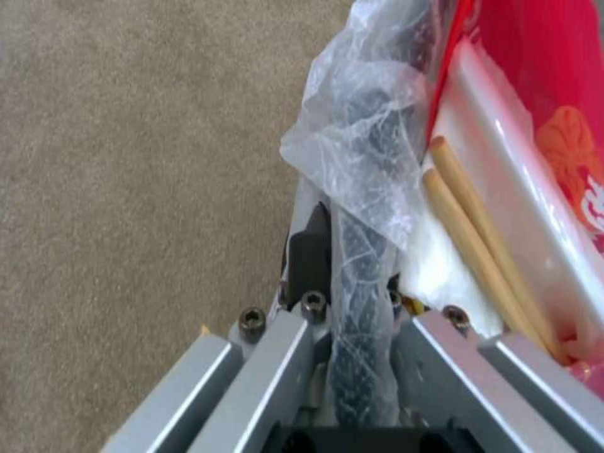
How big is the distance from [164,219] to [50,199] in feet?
0.418

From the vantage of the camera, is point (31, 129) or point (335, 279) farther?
point (31, 129)

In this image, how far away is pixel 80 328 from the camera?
0.337 meters

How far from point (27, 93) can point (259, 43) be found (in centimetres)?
32.6

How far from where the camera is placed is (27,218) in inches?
13.69

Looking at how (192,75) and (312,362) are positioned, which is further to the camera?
(192,75)

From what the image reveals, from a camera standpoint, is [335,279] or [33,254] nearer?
[335,279]

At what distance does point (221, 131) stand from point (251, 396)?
1.381 ft

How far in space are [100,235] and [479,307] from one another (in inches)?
15.68

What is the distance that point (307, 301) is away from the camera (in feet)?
0.358

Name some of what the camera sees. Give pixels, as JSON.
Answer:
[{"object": "crinkly clear bag", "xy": [367, 126]}]

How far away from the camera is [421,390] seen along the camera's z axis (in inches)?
3.43

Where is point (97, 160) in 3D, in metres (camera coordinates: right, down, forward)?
(-0.260, -0.065, 0.388)

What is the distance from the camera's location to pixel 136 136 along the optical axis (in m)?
0.412

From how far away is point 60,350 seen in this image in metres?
0.326

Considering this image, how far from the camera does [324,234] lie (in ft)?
0.409

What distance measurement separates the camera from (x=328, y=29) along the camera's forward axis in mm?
570

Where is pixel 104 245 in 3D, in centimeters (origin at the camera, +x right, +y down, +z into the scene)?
(-23.6, 1.5, 36.5)
